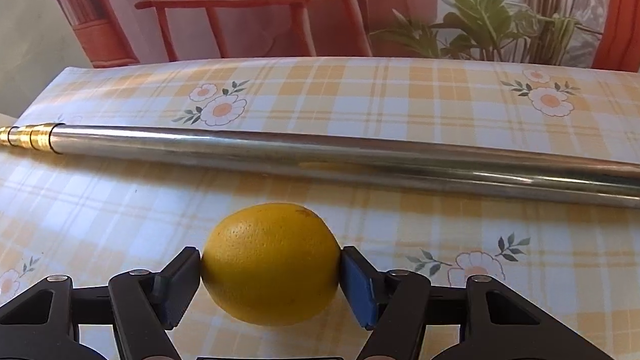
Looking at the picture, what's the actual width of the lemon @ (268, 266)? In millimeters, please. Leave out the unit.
48
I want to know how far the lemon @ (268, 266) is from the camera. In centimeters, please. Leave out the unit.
11.9
